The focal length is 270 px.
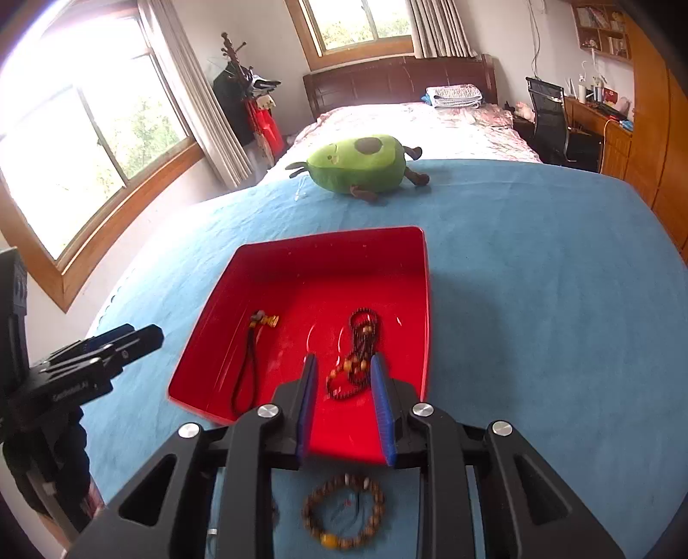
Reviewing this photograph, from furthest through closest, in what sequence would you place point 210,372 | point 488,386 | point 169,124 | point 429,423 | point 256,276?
point 169,124
point 256,276
point 210,372
point 488,386
point 429,423

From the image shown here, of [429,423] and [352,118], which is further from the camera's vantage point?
[352,118]

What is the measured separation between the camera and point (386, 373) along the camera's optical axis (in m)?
0.104

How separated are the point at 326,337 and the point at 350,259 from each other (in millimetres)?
102

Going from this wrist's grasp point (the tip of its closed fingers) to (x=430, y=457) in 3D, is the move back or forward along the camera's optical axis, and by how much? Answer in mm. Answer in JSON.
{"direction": "back", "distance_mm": 72}

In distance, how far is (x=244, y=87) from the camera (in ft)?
5.229

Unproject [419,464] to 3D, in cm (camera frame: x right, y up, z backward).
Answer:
(2.3, -5.2, -6.5)

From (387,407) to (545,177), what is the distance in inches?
22.43

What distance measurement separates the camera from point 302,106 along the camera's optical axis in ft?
7.294

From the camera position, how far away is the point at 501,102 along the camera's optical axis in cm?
168.6

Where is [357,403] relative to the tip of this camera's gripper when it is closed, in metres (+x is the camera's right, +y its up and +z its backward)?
(0.013, -0.070, -0.112)

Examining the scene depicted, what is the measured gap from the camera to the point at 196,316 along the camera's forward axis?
38.7cm

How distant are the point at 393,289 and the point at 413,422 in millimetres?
248

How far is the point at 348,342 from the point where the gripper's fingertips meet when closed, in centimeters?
16.0

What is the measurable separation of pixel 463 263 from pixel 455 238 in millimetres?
50

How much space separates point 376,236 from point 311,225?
187mm

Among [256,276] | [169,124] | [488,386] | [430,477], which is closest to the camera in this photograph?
[430,477]

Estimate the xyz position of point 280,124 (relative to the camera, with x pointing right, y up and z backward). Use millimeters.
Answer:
(-684, 1844, -2389)

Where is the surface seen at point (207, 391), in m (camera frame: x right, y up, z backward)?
(-0.165, -0.119, -0.275)

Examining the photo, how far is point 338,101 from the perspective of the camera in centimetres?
210.2

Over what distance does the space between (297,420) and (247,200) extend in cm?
66.7

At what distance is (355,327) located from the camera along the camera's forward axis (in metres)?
0.293

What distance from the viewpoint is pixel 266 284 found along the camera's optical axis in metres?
0.383

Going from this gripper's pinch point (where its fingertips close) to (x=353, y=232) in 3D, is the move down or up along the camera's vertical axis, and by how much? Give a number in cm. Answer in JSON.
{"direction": "up", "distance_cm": 10.7}

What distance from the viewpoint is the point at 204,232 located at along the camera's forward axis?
587mm

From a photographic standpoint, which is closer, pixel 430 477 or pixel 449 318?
pixel 430 477
